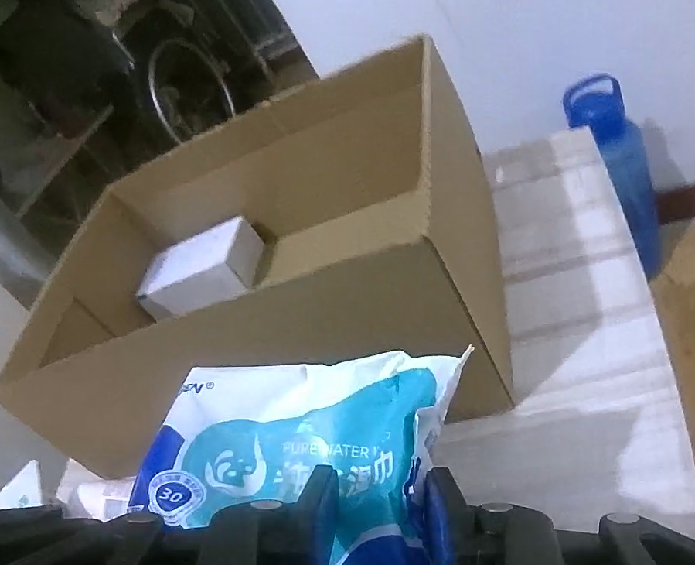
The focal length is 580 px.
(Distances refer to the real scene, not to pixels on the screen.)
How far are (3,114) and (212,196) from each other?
1523 millimetres

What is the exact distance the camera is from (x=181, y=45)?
1.732 m

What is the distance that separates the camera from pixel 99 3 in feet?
5.239

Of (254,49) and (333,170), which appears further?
(254,49)

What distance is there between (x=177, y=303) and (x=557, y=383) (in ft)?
0.990

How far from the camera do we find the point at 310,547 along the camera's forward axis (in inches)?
3.29

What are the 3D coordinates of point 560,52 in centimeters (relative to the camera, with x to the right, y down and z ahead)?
(28.2, -32.0, 70.2)

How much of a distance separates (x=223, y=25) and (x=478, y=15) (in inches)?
65.33

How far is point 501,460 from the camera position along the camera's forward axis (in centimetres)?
23.3

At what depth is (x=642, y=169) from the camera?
682 millimetres

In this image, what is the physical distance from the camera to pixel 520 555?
7.4 centimetres

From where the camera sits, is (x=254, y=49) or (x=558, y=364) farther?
(x=254, y=49)

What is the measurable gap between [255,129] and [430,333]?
0.235m

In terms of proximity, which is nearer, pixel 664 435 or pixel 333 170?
pixel 664 435

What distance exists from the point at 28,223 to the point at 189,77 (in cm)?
78.1

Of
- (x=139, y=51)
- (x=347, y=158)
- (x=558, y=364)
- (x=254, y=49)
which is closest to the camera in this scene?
(x=558, y=364)

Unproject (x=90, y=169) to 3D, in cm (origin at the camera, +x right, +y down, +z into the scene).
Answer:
(-85.4, -39.2, 176.4)

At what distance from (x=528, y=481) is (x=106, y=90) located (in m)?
1.800

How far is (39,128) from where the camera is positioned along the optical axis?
1.540 metres

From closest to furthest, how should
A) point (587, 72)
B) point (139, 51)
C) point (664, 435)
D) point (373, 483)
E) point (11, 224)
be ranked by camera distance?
point (373, 483), point (664, 435), point (587, 72), point (11, 224), point (139, 51)

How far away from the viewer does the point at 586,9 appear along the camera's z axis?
0.648m

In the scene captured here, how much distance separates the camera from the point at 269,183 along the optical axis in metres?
0.424

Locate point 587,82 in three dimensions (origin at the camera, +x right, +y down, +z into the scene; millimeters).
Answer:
(294, -257, 646)
